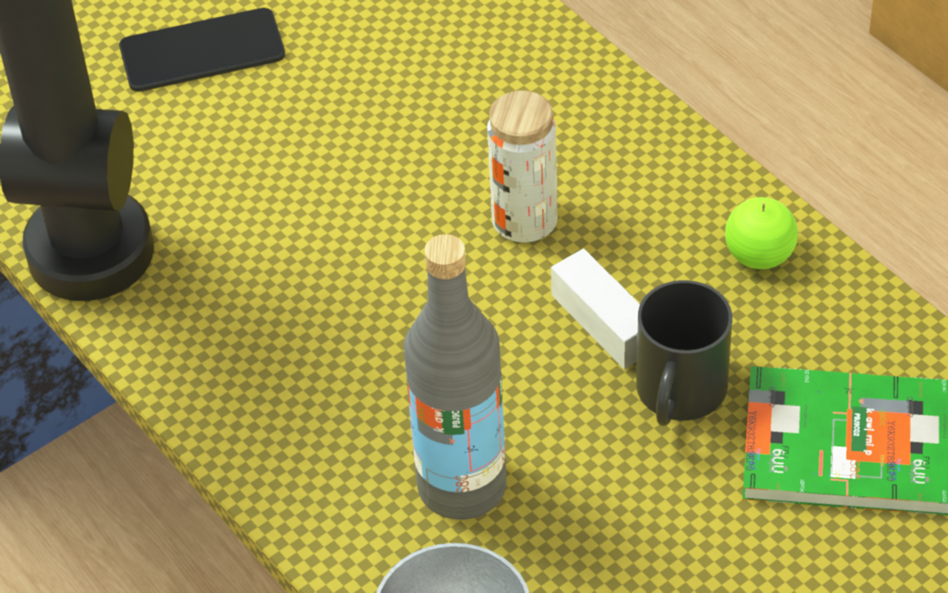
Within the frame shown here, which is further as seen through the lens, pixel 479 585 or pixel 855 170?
pixel 855 170

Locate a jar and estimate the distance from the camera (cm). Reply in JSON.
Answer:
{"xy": [523, 166], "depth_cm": 213.2}

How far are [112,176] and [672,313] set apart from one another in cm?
50.0

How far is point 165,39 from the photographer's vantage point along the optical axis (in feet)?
7.865

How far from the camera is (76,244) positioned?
2165mm

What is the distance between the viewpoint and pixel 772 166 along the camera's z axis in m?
3.454

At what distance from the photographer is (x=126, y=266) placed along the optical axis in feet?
7.140

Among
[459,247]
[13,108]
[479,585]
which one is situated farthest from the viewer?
[13,108]

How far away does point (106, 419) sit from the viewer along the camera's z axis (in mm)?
3206

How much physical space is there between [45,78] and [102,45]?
0.407 meters

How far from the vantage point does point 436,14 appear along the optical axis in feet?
7.931

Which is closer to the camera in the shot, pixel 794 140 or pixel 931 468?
pixel 931 468

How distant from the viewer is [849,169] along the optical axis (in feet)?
11.299

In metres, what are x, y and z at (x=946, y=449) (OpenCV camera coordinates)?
(0.398, 0.129, 2.027)

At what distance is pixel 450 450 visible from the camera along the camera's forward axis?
1.947 meters

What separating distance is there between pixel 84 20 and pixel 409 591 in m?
0.780

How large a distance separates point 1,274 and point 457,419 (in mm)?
1161

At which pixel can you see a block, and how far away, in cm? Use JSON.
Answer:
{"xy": [598, 305], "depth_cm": 211.3}

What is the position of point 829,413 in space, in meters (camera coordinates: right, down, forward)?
(0.303, 0.099, 2.057)
